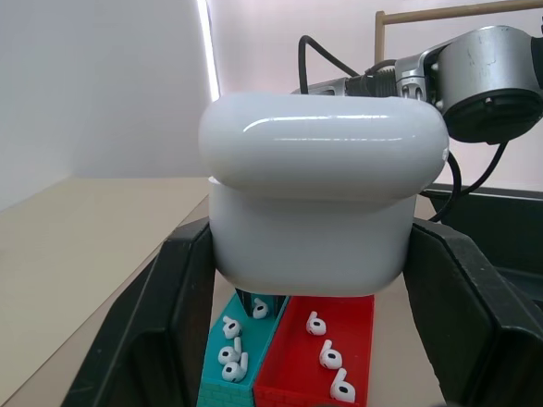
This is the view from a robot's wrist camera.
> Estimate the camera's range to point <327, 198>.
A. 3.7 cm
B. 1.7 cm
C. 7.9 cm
C.
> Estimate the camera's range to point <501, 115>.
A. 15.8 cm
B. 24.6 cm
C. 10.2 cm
B.
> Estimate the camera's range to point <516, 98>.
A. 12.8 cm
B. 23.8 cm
B.
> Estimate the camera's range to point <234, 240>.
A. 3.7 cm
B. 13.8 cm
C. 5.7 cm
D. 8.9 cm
D.
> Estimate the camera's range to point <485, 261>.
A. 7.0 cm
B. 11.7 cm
A.
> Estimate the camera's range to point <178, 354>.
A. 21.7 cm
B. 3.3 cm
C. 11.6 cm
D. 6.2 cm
D.
